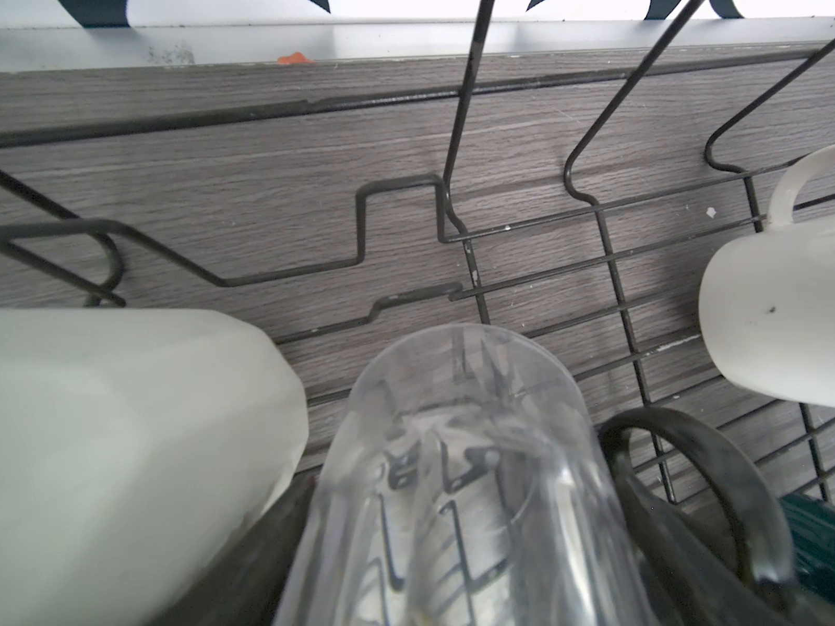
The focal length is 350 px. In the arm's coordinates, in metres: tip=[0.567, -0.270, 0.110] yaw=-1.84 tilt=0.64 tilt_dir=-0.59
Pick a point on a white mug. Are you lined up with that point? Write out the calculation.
White mug: pixel (826, 294)
Where the gripper would land, going straight down: (421, 435)
Error right in the image ≈ 0.150 m
Error up in the image ≈ 0.059 m
Image right, in the arm's axes = (cos(yaw), sin(yaw)) = (cos(-1.84), sin(-1.84)) = (-0.266, -0.964)
Image up, in the arm's axes = (-sin(yaw), cos(yaw)) = (0.964, -0.266)
Move = error right * image right + error up * image up = 0.150 * (-0.266, -0.964) + 0.059 * (0.964, -0.266) = (0.017, -0.160) m
New position = tip + move = (0.567, -0.270) + (0.017, -0.160) = (0.584, -0.430) m
Length of the move = sqrt(0.017^2 + (-0.160)^2) = 0.161 m
Lined up (within 0.02 m)? 0.161 >= 0.02, so no
